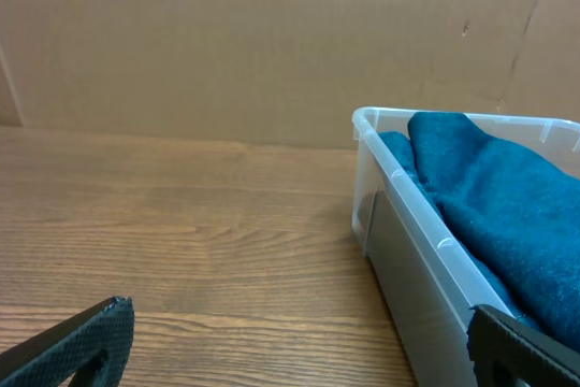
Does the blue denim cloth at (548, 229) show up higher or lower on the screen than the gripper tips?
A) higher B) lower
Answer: A
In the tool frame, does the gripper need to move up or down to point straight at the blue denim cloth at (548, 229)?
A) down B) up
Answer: A
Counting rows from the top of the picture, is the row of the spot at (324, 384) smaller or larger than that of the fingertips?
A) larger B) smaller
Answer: A
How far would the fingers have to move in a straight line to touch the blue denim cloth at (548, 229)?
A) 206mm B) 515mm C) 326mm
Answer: A
